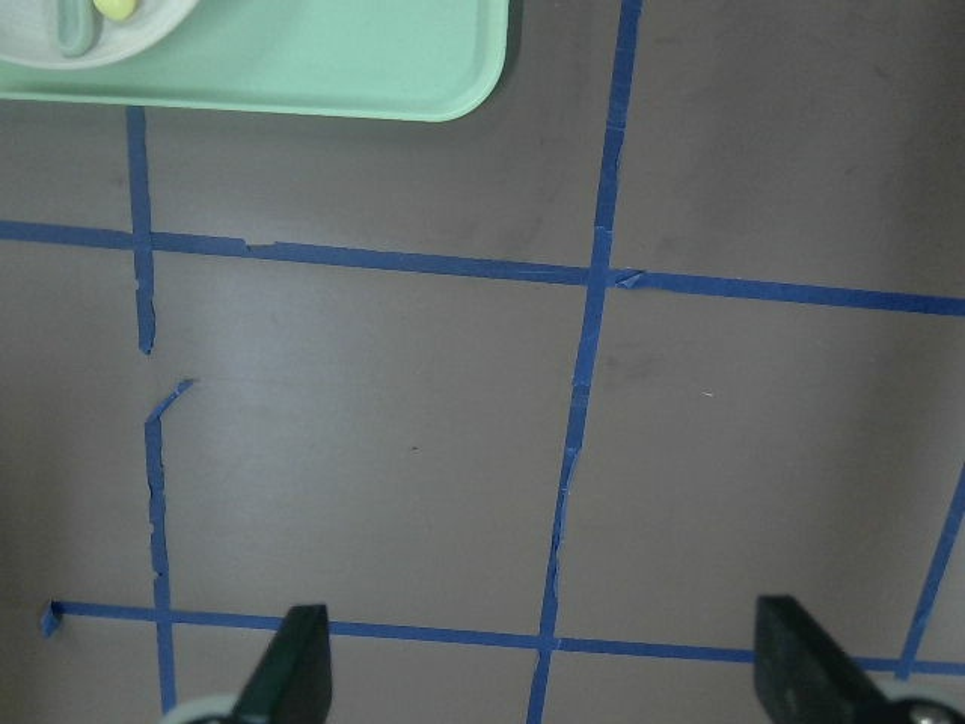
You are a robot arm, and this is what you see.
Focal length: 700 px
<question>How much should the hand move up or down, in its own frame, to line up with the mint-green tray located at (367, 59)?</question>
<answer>18.7 cm up</answer>
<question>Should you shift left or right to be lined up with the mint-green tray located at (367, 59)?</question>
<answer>left</answer>
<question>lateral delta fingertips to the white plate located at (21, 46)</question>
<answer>24.1 cm left</answer>
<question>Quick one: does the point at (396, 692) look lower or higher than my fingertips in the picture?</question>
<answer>lower</answer>
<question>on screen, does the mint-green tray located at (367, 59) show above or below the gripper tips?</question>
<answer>above</answer>
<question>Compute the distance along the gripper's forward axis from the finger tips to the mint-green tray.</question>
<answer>approx. 20.3 cm</answer>
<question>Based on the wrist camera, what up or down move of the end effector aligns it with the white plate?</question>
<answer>19.4 cm up</answer>
